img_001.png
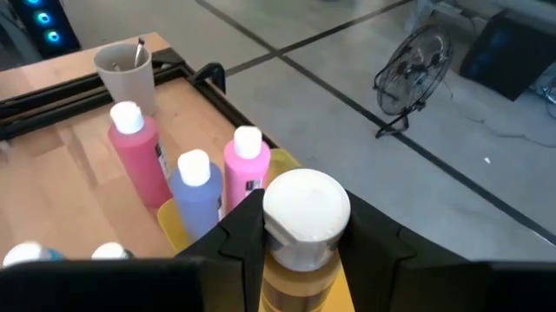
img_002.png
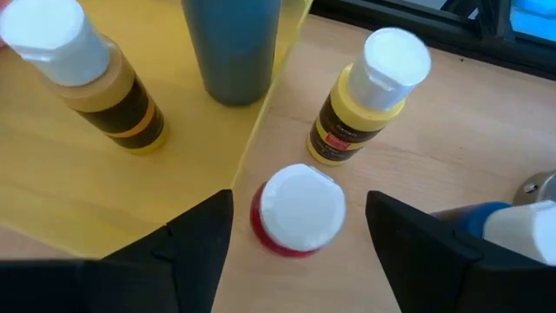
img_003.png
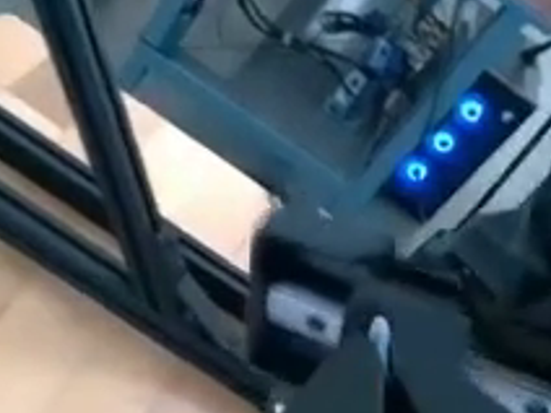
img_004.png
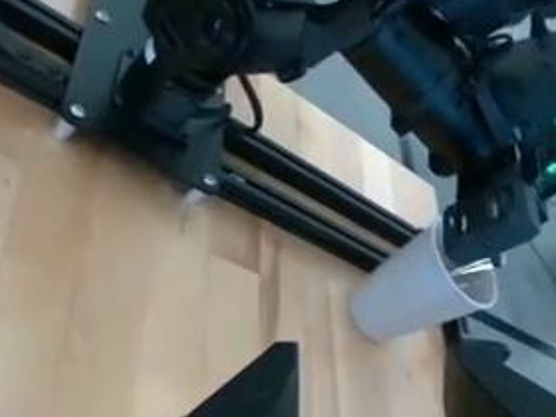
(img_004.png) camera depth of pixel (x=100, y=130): 45 cm
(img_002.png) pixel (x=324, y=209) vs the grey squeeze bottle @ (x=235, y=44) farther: The grey squeeze bottle @ (x=235, y=44)
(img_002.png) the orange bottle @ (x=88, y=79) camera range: 11 cm
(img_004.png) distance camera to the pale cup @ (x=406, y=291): 52 cm
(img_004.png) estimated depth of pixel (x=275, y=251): 54 cm
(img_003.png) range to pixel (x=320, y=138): 203 cm
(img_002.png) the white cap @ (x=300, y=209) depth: 9 cm
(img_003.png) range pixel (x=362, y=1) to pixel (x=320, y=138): 75 cm
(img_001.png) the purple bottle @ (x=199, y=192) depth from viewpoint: 26 cm
